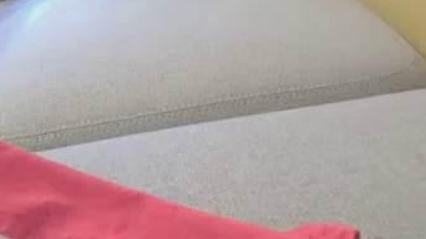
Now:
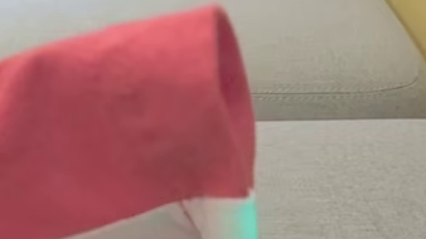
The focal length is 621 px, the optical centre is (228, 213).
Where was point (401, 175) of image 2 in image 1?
out of view
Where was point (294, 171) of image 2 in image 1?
[333, 134]
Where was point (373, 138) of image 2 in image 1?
[393, 104]
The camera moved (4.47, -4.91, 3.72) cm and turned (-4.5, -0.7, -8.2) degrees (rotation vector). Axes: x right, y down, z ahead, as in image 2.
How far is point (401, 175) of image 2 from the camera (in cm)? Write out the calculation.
In image 1: out of view, so can't triangulate
Depth: about 36.8 cm
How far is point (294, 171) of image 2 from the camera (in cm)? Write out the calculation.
In image 1: (333, 134)
Lens distortion: small
Corrected for the turn = (333, 134) rotated by (4.5, 0.7, 8.2) degrees = (356, 100)
Parallax in y = 100 - 171 = -71 px
Pixels from centre = 100 - 213 = -113 px
Depth = (focal length * move down - pixels from centre * move ahead) / parallax = (621 * (-4.91) - (-113) * 3.72) / (-71) = (-3049.11 - (-420.36)) / (-71) = -2628.75 / (-71) = 37.0 cm
